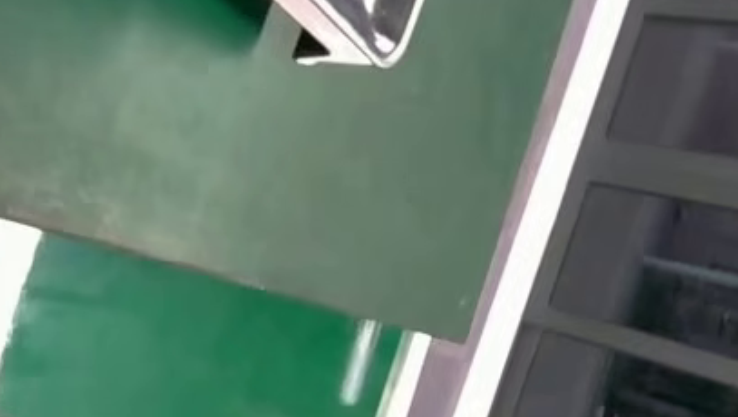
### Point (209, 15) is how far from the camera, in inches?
Depth: 15.5 inches.

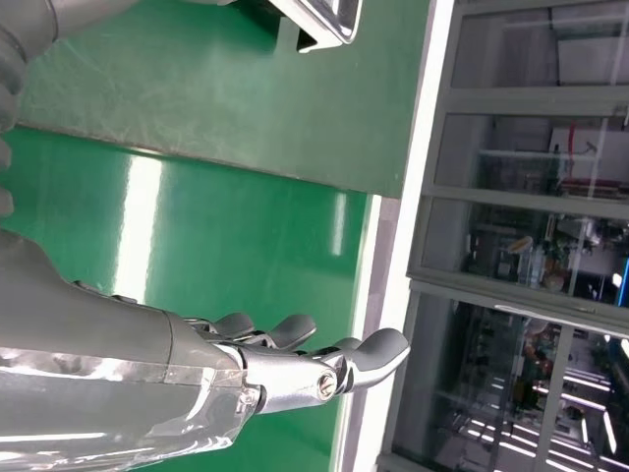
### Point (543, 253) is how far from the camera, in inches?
Depth: 97.0 inches.

